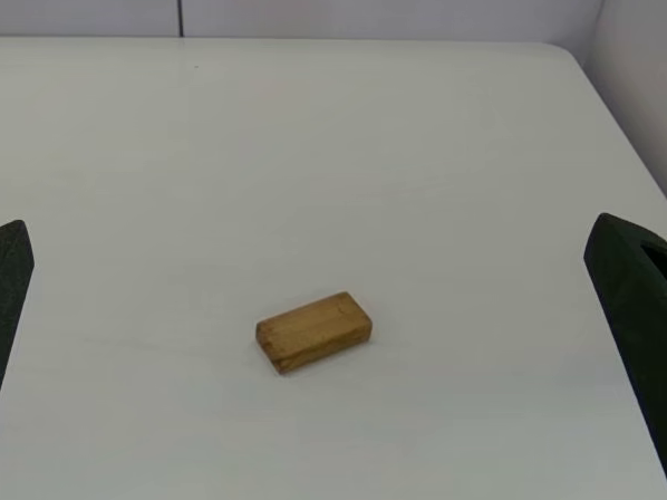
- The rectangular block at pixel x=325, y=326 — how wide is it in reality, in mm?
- about 31mm
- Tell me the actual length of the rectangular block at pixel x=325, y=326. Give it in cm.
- about 6.2cm
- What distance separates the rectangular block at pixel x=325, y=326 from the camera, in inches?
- about 15.9in
